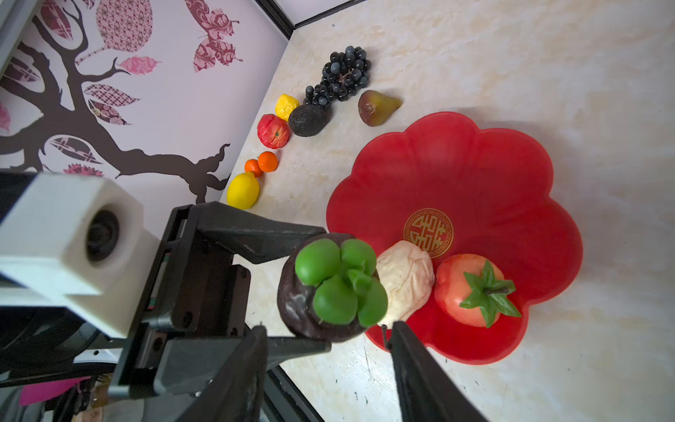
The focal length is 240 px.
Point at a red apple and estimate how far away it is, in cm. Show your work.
Position in the image: (274, 130)
Opposite edges: (258, 124), (288, 140)
Size in the image = sqrt((288 - 258)^2 + (140 - 124)^2) = 34 px
Actual size: about 7.1 cm
Distance = focal length * actual size / size in the image = 240 * 7.1 / 34 = 50.1 cm
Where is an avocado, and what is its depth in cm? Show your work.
Position in the image: (309, 120)
Opposite edges: (288, 119), (328, 121)
Size in the image = sqrt((328 - 288)^2 + (121 - 119)^2) = 40 px
Actual size: about 8.0 cm
Distance = focal length * actual size / size in the image = 240 * 8.0 / 40 = 48.0 cm
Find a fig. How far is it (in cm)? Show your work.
Position in the image: (375, 107)
Opposite edges: (363, 93), (388, 117)
Size in the image = sqrt((388 - 363)^2 + (117 - 93)^2) = 35 px
Actual size: about 5.4 cm
Distance = focal length * actual size / size in the image = 240 * 5.4 / 35 = 37.0 cm
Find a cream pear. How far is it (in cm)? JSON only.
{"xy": [405, 281], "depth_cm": 23.9}
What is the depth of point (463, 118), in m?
0.266
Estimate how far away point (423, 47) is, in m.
0.397
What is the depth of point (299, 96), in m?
0.586
